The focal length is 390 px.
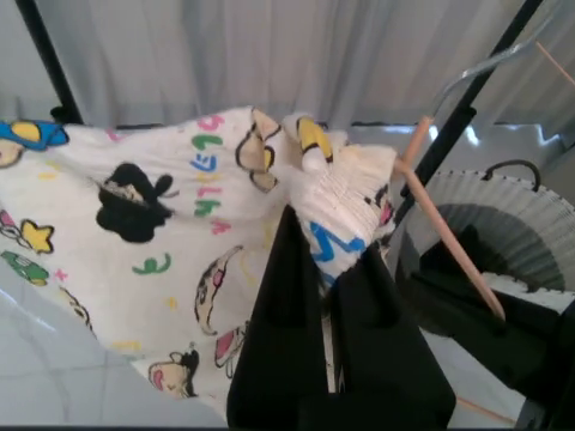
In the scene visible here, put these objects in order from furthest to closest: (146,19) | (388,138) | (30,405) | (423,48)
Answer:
(388,138) → (423,48) → (146,19) → (30,405)

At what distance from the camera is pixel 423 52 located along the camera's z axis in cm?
141.1

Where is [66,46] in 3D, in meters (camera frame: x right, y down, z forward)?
(-0.693, -0.532, 1.199)

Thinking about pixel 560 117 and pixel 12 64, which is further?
pixel 560 117

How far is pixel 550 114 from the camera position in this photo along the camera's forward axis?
71.66 inches

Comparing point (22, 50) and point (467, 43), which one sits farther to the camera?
point (467, 43)

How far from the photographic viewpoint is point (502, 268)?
1255mm

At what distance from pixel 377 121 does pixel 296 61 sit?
48.2cm

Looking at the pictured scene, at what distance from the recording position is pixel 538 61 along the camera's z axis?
4.847ft

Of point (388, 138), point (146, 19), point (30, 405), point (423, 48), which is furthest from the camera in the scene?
point (388, 138)

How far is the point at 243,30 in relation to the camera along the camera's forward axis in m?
1.315

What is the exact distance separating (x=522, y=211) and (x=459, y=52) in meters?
0.681

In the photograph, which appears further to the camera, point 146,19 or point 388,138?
point 388,138

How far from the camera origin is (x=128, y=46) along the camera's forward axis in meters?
1.285

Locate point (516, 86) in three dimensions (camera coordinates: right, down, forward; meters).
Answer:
(0.921, -0.517, 1.557)

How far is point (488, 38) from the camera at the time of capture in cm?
137.5

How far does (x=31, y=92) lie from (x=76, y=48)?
305 mm

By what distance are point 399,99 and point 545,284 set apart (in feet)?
2.896

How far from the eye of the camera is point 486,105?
5.475ft

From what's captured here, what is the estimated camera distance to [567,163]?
159.4cm

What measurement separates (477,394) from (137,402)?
99.8cm

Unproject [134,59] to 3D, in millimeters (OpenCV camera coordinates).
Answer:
(-529, -542, 1333)

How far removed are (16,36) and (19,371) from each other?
3.278 ft
